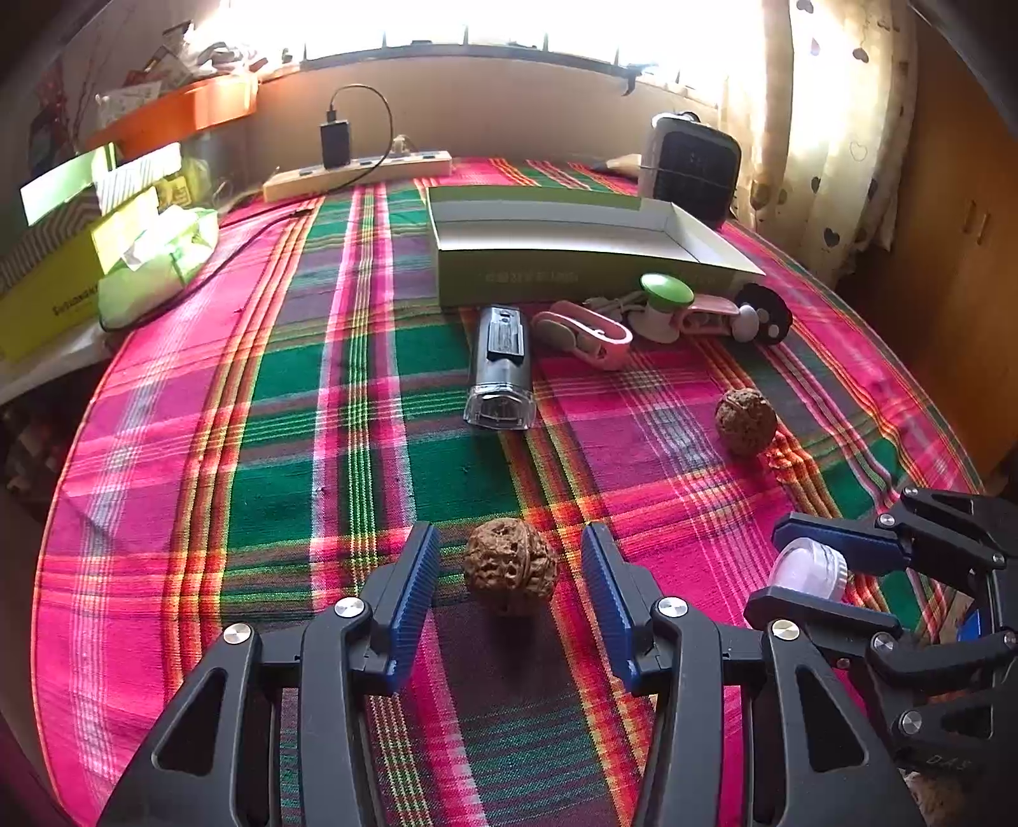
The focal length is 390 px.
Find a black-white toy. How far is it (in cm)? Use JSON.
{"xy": [765, 313], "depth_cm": 22.0}
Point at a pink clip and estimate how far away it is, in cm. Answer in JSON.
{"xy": [581, 327], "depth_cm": 18.4}
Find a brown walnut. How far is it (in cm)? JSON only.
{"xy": [509, 567], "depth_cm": 10.1}
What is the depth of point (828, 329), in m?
0.278
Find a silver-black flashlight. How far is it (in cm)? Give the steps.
Location: (499, 369)
Opposite edges: (471, 364), (530, 372)
Apparent size = √((530 − 471)² + (372 − 364)²) = 60 px
True size ≈ 2.5 cm
Depth = focal length × true size / apparent size = 390 × 2.5 / 60 = 16.2 cm
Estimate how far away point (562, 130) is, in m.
0.560
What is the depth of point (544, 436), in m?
0.162
